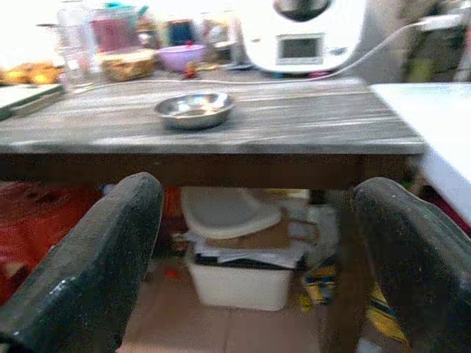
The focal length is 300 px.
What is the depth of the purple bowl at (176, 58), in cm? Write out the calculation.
Actual size ≈ 11.2 cm
Edges: (162, 59), (202, 57)
Apparent size = √((202 − 162)² + (59 − 57)²) = 40 px
Distance from the camera = focal length × actual size / apparent size = 300 × 11.2 / 40 = 84.0 cm
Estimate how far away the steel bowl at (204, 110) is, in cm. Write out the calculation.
Actual size ≈ 11.8 cm
Edges: (158, 113), (231, 109)
Apparent size = √((231 − 158)² + (113 − 109)²) = 73 px
Distance from the camera = focal length × actual size / apparent size = 300 × 11.8 / 73 = 48.5 cm
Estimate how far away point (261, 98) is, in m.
0.551
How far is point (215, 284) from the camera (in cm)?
88.3
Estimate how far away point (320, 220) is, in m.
0.927
